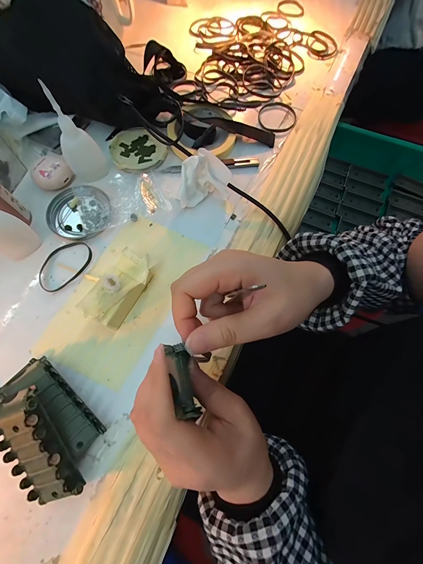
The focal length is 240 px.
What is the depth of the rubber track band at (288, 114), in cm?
38.5
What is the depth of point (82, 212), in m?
0.31
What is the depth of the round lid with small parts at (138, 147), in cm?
35.4
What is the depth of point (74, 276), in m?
0.29
